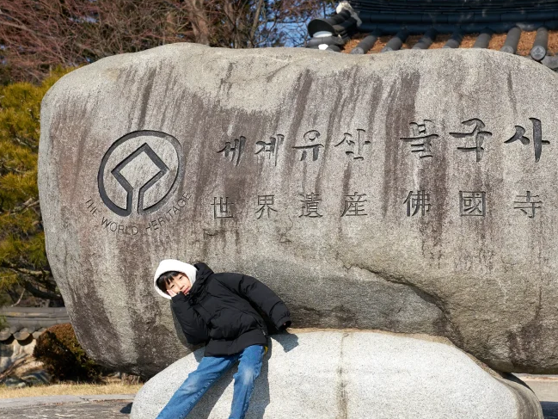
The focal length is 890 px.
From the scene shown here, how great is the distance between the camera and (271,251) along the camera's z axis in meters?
5.98

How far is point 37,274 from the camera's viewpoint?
38.1 ft

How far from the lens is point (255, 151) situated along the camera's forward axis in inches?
242

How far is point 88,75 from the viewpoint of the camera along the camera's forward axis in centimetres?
678

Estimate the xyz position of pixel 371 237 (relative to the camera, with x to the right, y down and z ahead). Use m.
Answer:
(0.60, 0.18, 5.76)

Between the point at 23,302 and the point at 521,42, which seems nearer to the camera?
the point at 521,42

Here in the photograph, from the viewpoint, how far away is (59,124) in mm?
6687

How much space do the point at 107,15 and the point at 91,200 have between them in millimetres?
9947

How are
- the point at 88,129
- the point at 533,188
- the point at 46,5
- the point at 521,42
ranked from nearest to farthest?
the point at 533,188, the point at 88,129, the point at 521,42, the point at 46,5

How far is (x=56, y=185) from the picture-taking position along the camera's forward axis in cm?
661

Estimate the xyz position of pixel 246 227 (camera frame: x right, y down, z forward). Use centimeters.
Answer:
(-22, 12, 603)

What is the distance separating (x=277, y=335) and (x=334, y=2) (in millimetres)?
13456

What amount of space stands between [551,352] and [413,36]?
690cm

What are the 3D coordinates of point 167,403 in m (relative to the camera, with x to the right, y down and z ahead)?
(-0.72, 1.26, 5.83)

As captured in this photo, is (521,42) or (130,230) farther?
(521,42)

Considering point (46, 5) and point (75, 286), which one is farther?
point (46, 5)

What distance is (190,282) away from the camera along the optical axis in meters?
5.78

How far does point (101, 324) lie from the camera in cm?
648

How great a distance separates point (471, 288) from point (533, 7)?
722 centimetres

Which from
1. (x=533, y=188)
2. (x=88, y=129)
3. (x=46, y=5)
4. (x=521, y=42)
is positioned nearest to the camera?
(x=533, y=188)

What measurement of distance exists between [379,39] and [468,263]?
668 centimetres

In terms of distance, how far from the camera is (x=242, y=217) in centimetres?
604

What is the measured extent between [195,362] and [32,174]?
17.7 ft
